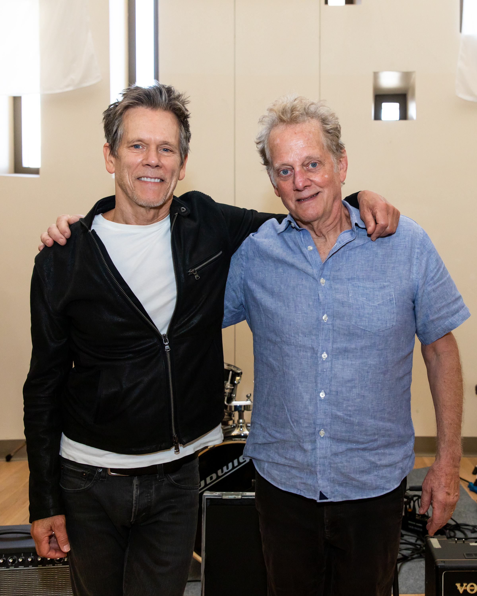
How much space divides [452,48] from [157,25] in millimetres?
2188

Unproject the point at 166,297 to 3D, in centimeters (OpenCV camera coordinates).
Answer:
(-20, 0, 137)

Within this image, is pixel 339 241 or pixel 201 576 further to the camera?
pixel 201 576

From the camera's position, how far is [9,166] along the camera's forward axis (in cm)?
412

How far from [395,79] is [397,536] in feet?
11.3

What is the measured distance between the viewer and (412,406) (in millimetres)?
3844

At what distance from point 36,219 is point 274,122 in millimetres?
2897

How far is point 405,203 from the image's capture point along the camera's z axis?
12.4ft

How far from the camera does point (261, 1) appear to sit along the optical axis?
372 centimetres

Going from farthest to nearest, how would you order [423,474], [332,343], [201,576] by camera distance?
[423,474], [201,576], [332,343]

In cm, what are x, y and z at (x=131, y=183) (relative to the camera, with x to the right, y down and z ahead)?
(-29, -31, 137)

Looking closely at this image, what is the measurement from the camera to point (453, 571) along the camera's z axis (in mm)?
1713

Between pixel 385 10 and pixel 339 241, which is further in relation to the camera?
pixel 385 10

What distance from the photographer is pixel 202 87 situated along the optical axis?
3.79m

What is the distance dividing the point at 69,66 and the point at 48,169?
0.74 meters

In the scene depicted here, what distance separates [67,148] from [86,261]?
2809mm

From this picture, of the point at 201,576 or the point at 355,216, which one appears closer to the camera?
the point at 355,216

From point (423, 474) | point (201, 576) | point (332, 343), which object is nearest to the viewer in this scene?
point (332, 343)

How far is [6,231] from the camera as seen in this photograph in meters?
3.82

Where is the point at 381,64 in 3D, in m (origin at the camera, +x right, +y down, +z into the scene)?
(1.05, -1.73, 3.73)

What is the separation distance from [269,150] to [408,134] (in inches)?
106

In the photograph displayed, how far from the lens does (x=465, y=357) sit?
12.5 ft

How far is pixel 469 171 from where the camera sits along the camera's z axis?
3.75 m
